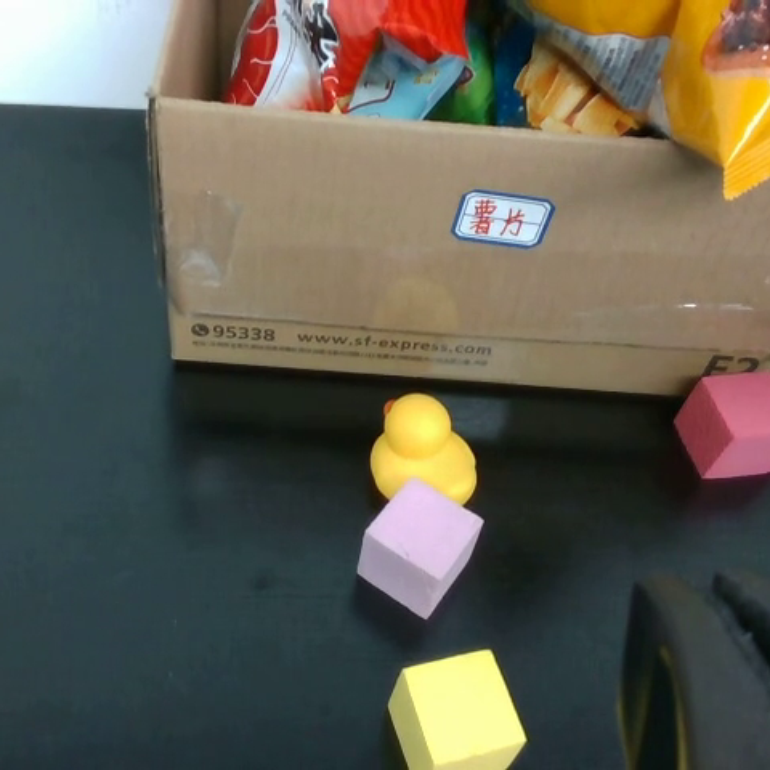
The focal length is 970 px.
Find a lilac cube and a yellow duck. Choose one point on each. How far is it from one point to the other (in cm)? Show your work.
Lilac cube: pixel (421, 547), depth ≈ 39.8 cm
Yellow duck: pixel (424, 449), depth ≈ 43.7 cm
Offset in the image plane ≈ 3.9 cm
Depth offset = 43.7 − 39.8 = 3.9 cm
Total distance = √(offset in the image plane² + depth offset²) = √(3.9² + 3.9²) = 5.5 cm
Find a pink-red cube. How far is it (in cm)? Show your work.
Location: (738, 427)
Opposite edges: (712, 376), (764, 474)
Size in pixels = √((764 − 712)² + (474 − 376)²) = 111 px
Physical size ≈ 5.6 cm
Depth = focal length × physical size / size in pixels = 970 × 5.6 / 111 = 48.9 cm
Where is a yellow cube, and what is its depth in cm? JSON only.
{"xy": [457, 714], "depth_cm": 35.2}
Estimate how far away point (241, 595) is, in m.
0.417
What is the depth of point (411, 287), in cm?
44.5
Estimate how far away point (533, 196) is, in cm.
39.8
